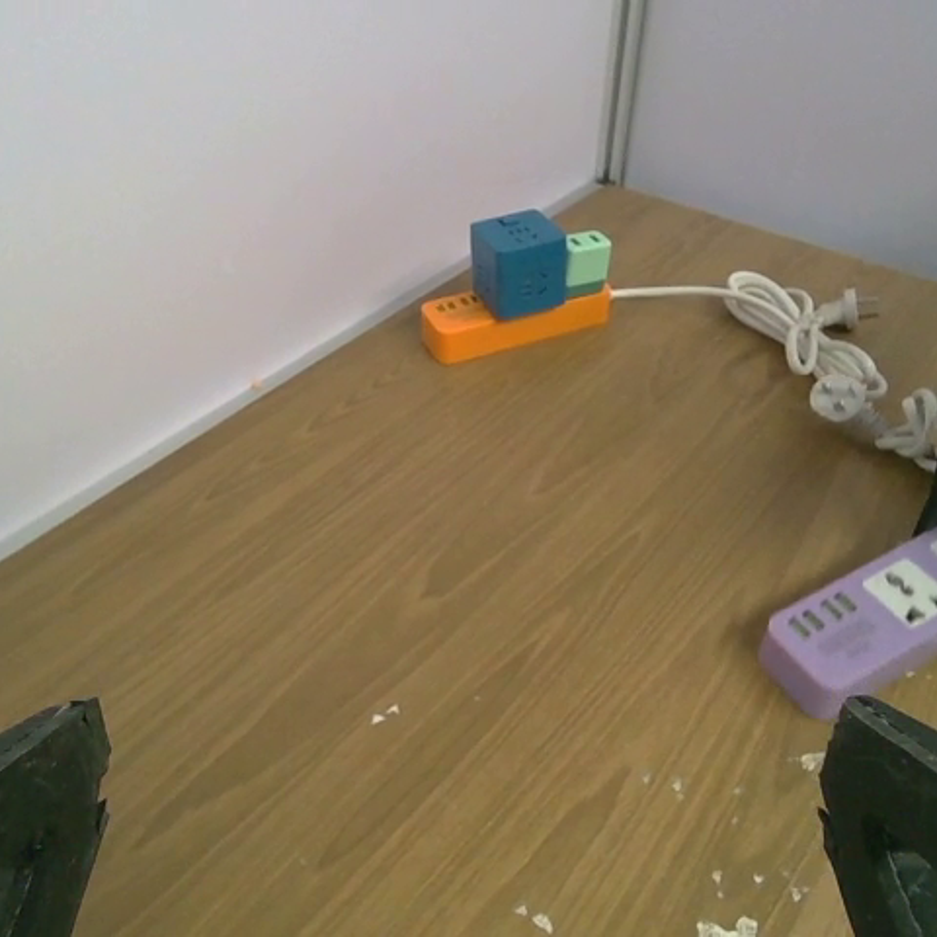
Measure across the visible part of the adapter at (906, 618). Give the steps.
True size ≈ 5.7 cm
Edge pixels: (873, 561), (930, 659)
Size in pixels = √((930 - 873)² + (659 - 561)²) = 113 px
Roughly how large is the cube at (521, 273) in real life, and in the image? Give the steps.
True size ≈ 7.9 cm
Edge pixels: (513, 214), (527, 314)
Size in pixels = √((527 - 513)² + (314 - 214)²) = 101 px
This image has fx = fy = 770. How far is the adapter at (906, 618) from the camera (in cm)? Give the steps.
Distance = focal length × true size / size in pixels = 770 × 5.7 / 113 = 38.8 cm
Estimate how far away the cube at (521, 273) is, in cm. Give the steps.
Distance = focal length × true size / size in pixels = 770 × 7.9 / 101 = 60.2 cm
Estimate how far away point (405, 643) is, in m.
0.430
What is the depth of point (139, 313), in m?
0.508
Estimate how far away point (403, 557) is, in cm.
47.5
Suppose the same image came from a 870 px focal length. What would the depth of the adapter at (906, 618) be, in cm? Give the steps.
Distance = focal length × true size / size in pixels = 870 × 5.7 / 113 = 43.9 cm
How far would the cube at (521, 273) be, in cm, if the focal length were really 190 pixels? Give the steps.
Distance = focal length × true size / size in pixels = 190 × 7.9 / 101 = 14.9 cm
